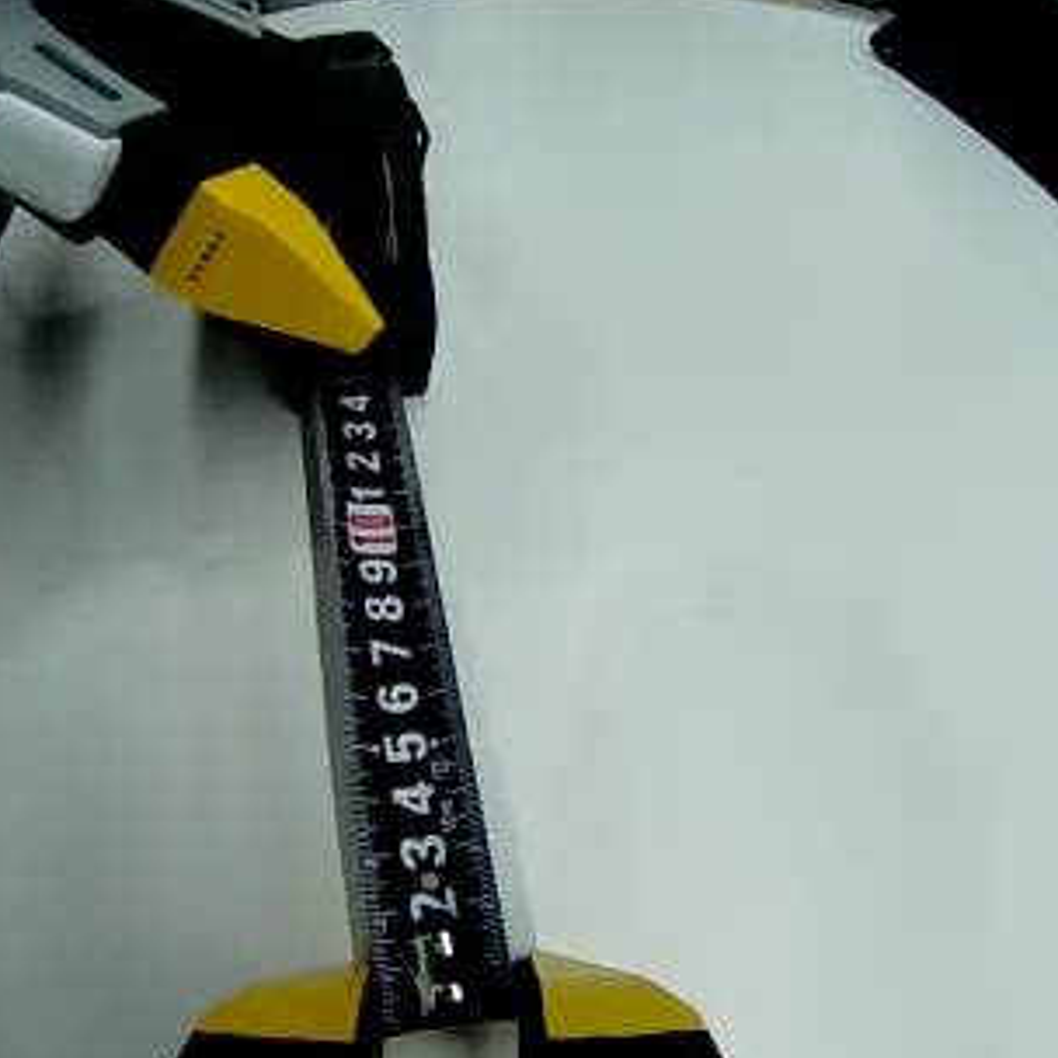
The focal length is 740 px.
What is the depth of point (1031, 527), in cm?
16.4
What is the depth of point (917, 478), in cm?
17.3
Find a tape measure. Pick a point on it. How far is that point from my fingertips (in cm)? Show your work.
Where the fingertips would meet: pixel (449, 954), depth ≈ 12.5 cm
Tape measure: pixel (426, 896), depth ≈ 11.8 cm
Forward = object depth − fingertip depth = 11.8 − 12.5 = -0.7 cm
Right of the fingertips ≈ -0.4 cm
Down from the fingertips ≈ -1.5 cm
Straight-line distance = √(forward² + right² + down²) = √((-0.7)² + (-0.4)² + (-1.5)²) = 1.7 cm
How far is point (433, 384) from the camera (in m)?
0.192
